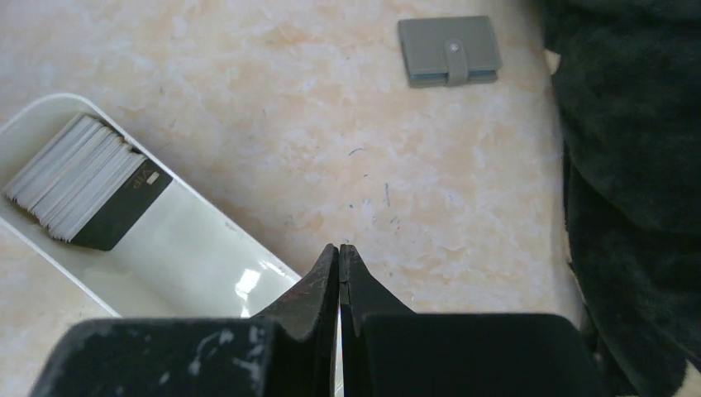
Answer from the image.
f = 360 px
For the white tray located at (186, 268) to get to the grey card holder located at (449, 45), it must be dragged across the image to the right.
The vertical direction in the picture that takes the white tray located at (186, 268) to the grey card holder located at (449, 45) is up.
